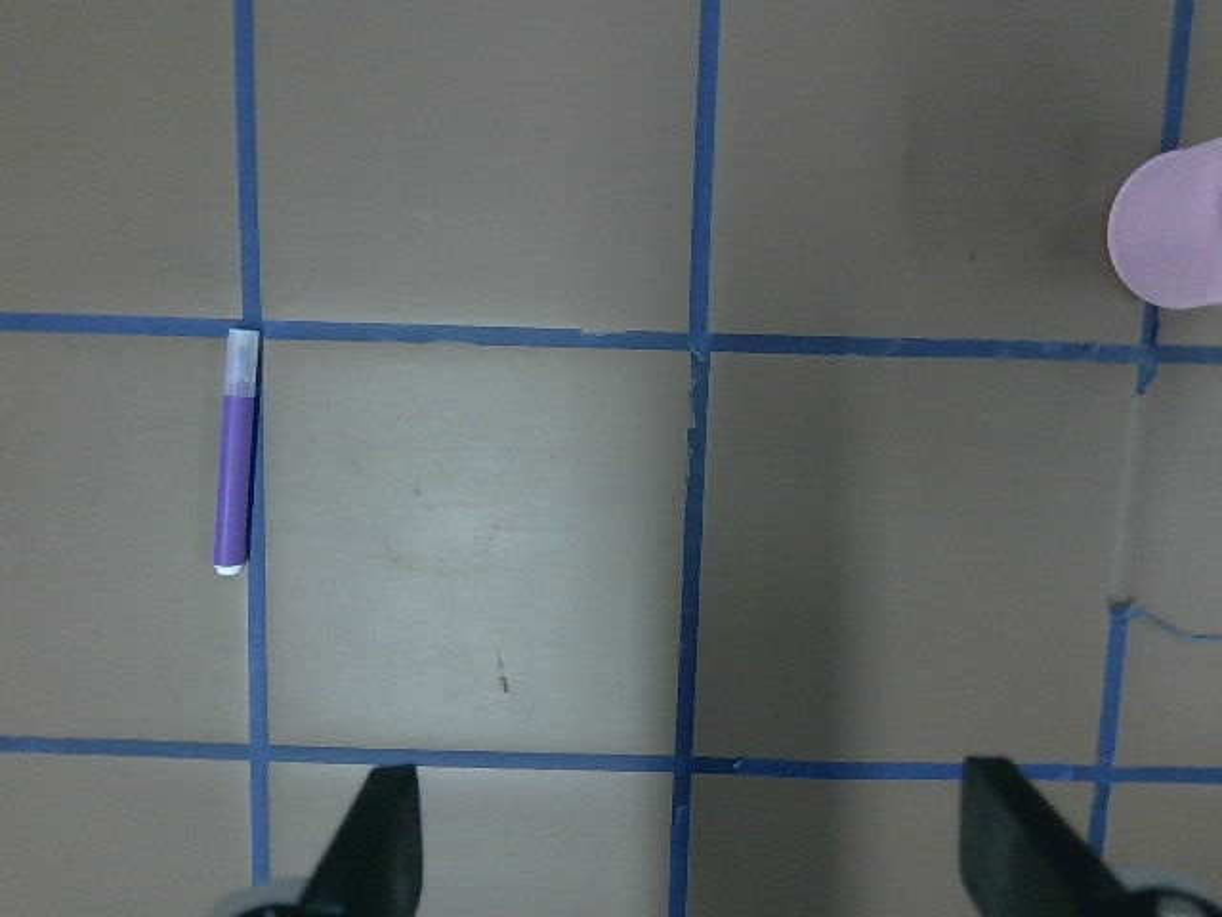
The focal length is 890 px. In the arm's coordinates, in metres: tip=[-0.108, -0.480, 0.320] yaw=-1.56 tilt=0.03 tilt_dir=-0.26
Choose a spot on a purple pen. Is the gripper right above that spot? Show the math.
Purple pen: pixel (231, 553)
Going straight down, the gripper lands at: (638, 517)
Gap right in the picture ≈ -0.221 m
Gap up in the picture ≈ -0.013 m
Picture right, in the arm's axes = (cos(yaw), sin(yaw)) = (cos(-1.56), sin(-1.56)) = (0.011, -1.000)
Picture up, in the arm's axes = (-sin(yaw), cos(yaw)) = (1.000, 0.011)
Move = gap right × picture right + gap up × picture up = -0.221 × (0.011, -1.000) + (-0.013) × (1.000, 0.011) = (-0.015, 0.221) m
Target = tip + move = (-0.108, -0.480) + (-0.015, 0.221) = (-0.123, -0.259) m
Distance to move = √((-0.015)² + 0.221²) = 0.222 m
Lined up (within 0.02 m)? 0.222 ≥ 0.02, so no
